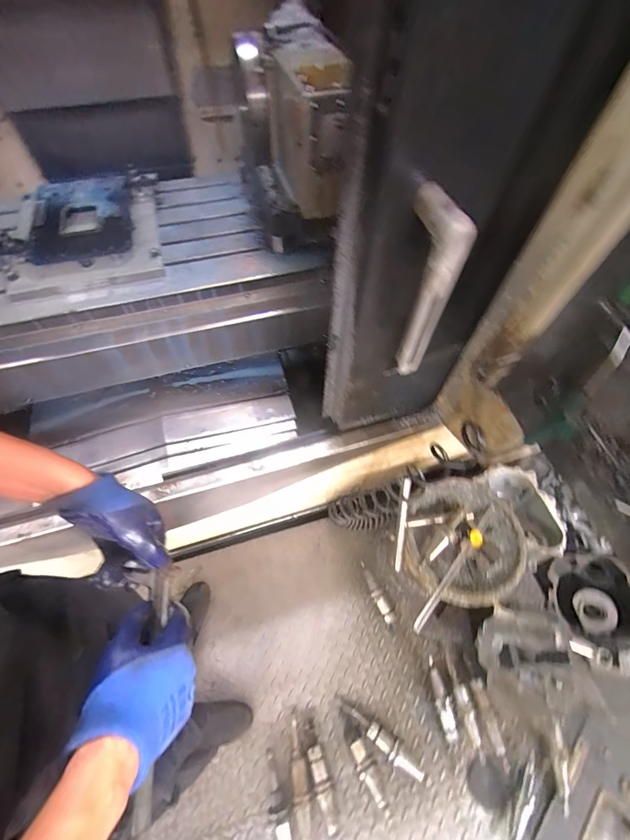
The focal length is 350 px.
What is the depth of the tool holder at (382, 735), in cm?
94.4
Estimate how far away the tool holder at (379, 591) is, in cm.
113.4
